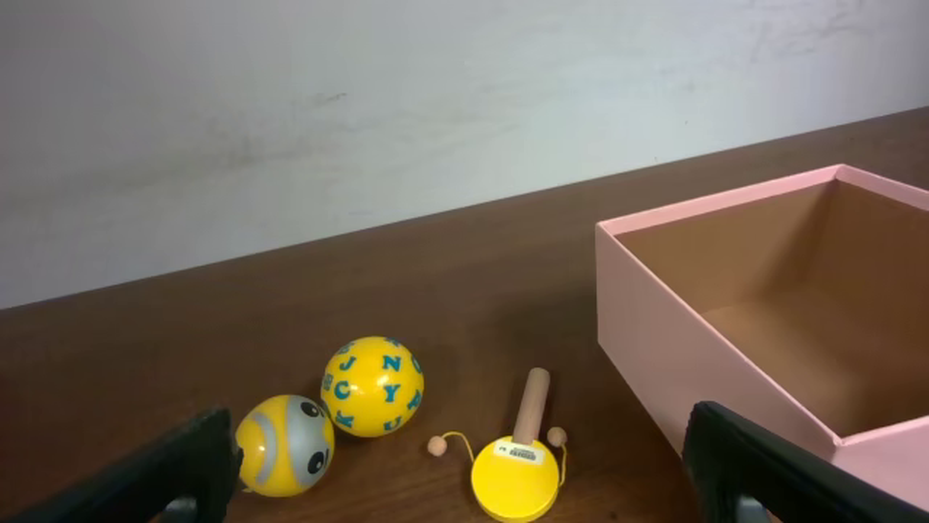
Input: For my lab report, what is the width of the ball @ x=372, y=378? Tell me briefly.
Output: 6.3cm or so.
Input: Tell me the distance between the camera and the wooden handle. Tell me briefly.
Output: About 31.3cm.
